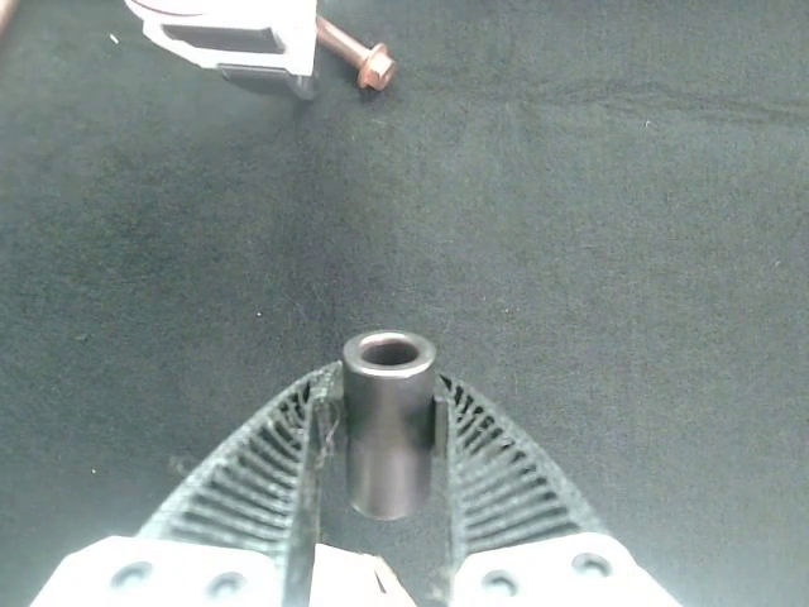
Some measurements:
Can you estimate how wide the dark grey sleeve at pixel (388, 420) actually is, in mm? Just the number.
19
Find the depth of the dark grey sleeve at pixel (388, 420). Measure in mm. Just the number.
119
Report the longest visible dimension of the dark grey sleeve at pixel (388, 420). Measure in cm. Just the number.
4.2
